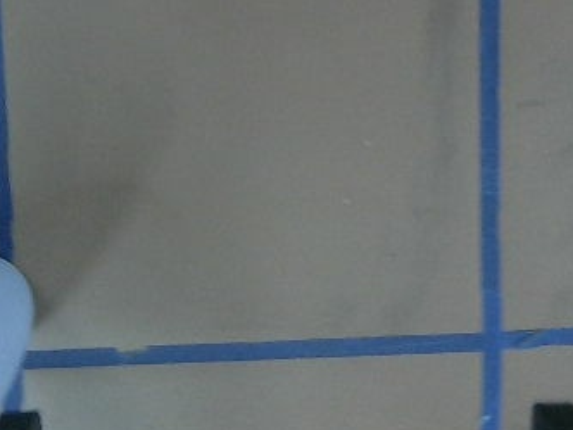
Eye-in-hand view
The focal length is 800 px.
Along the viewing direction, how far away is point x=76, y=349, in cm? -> 41
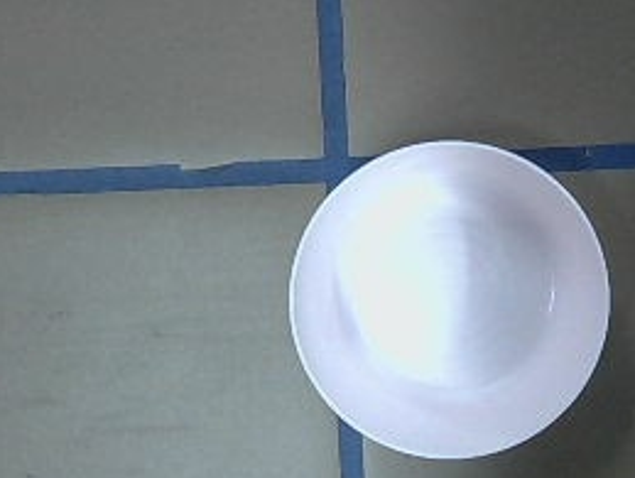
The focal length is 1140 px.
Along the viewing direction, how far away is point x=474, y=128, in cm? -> 46
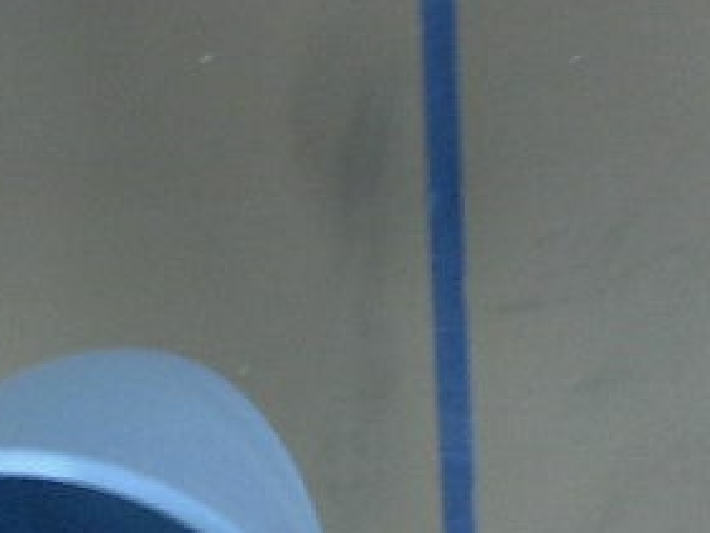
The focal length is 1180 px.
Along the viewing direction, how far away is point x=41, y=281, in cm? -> 34
